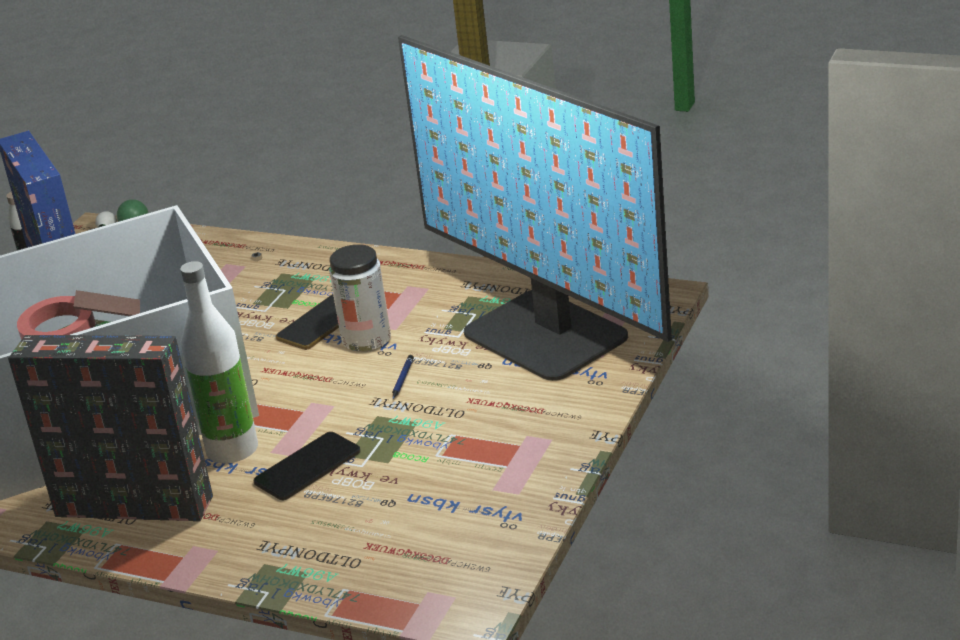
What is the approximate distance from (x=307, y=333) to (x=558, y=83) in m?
2.69

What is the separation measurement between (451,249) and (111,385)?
2.24 metres

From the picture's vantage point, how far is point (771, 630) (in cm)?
309.1

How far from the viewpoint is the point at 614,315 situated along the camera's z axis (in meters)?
2.47

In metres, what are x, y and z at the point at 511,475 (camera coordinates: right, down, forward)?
(0.043, 0.212, 2.343)

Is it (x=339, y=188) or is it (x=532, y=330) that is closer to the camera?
(x=532, y=330)

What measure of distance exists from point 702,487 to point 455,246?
1.08 meters

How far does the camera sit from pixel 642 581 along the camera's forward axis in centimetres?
324.1

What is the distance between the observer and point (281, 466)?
2.40 meters

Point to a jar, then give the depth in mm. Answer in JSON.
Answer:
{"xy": [359, 298], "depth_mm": 2595}

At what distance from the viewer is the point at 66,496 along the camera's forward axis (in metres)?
2.35

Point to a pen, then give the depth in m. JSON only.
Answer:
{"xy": [402, 376], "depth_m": 2.564}

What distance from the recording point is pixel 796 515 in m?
3.36

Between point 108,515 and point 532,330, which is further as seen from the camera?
point 532,330

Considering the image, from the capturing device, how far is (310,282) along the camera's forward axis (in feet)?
9.37

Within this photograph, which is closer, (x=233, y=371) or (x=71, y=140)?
(x=233, y=371)

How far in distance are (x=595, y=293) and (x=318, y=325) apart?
1.597 ft

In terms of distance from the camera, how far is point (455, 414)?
248.2cm

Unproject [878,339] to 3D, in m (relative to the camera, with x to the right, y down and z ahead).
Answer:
(0.704, 0.034, 3.030)
